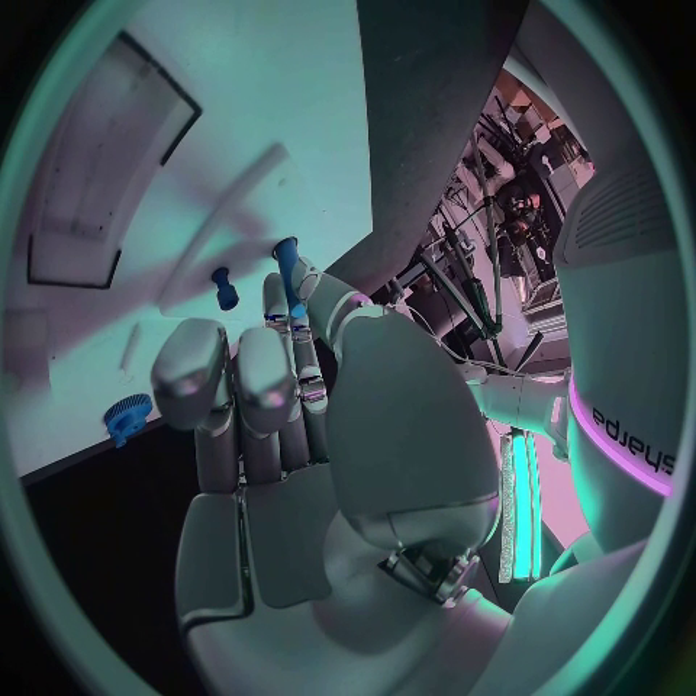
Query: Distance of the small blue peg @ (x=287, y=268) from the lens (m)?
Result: 0.125 meters.
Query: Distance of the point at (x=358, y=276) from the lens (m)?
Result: 0.365 meters.
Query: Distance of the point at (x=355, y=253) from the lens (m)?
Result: 0.261 meters.
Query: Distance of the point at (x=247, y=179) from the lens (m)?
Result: 0.075 meters.
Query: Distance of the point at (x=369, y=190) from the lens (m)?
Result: 0.149 meters.
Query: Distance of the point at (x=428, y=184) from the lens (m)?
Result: 0.205 meters.
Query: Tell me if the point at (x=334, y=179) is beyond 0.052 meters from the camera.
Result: Yes.
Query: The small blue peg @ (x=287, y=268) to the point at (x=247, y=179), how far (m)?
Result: 0.056 meters.
